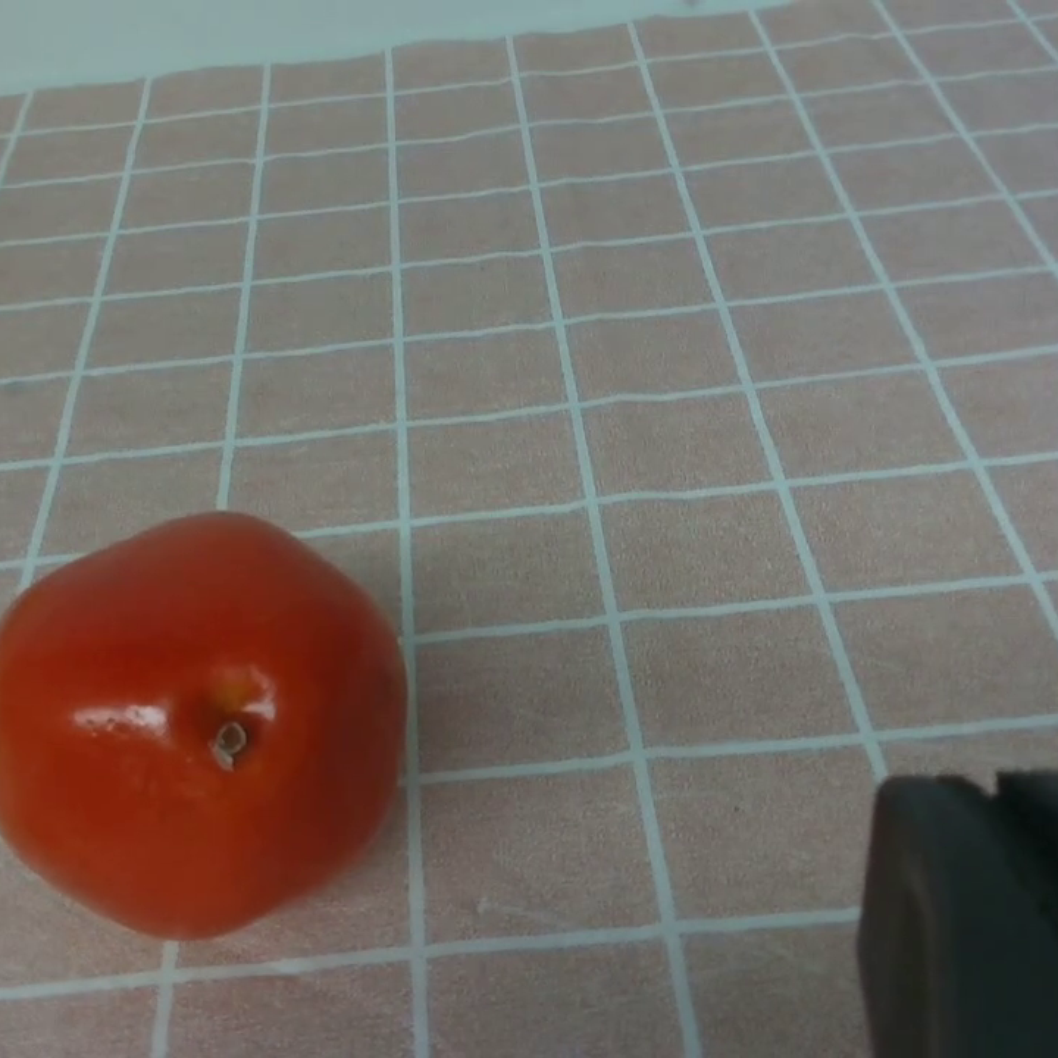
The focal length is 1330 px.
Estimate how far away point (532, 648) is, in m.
0.311
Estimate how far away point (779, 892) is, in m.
0.261
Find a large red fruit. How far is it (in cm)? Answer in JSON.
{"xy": [193, 670], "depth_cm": 21.8}
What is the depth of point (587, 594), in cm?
32.2
